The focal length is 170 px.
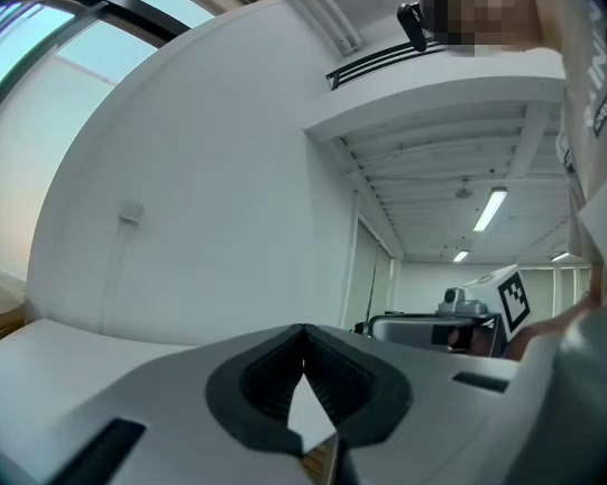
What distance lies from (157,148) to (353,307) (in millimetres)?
2575

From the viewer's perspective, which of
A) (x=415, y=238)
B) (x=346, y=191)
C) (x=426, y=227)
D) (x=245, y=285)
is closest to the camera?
(x=245, y=285)

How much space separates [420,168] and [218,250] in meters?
2.102

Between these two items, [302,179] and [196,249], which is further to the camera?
[302,179]

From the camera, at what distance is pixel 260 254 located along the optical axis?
988 millimetres

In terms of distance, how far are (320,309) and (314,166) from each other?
1251 mm

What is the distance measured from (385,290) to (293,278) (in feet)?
10.238

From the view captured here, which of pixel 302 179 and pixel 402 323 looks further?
pixel 302 179

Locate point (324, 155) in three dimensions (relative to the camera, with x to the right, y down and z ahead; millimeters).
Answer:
(207, -851, 1540)

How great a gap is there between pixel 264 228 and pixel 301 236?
1.105ft

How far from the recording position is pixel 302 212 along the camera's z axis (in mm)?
1272

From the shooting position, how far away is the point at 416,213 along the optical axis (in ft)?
7.984

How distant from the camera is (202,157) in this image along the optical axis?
72.0 centimetres

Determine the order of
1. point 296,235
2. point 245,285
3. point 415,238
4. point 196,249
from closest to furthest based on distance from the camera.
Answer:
point 196,249
point 245,285
point 296,235
point 415,238

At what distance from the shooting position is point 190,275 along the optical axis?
0.685 m

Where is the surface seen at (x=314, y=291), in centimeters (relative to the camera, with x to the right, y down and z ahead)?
(9.2, 40.4, 136.5)

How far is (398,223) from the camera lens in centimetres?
291.0

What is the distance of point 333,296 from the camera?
1.584 m

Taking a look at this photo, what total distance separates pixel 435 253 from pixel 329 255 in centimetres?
372.0

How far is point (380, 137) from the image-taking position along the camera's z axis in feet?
4.654

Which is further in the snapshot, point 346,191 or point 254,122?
point 346,191

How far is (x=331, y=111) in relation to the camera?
118.2cm

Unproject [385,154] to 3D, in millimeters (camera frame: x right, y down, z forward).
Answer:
(869, -940, 1579)
